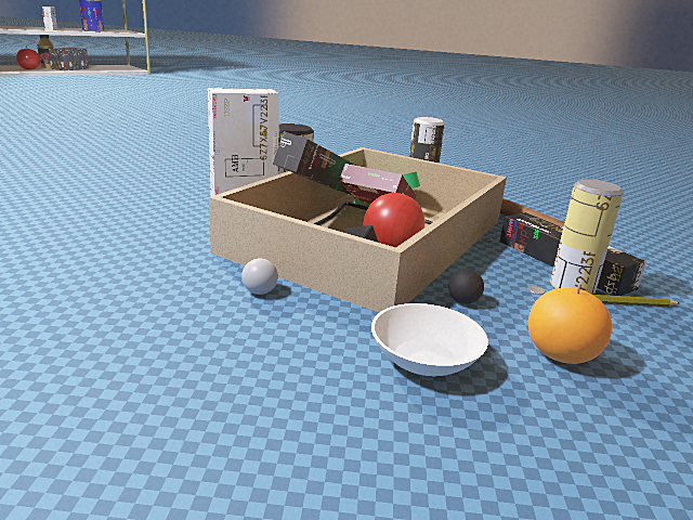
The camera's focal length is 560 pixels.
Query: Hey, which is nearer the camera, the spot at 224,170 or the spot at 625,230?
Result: the spot at 224,170
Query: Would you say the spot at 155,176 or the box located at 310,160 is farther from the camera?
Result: the spot at 155,176
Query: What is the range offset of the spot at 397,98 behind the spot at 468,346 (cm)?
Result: 157.1 centimeters
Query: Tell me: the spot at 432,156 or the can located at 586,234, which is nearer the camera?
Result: the can located at 586,234
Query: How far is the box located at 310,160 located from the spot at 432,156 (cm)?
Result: 30.2 centimeters
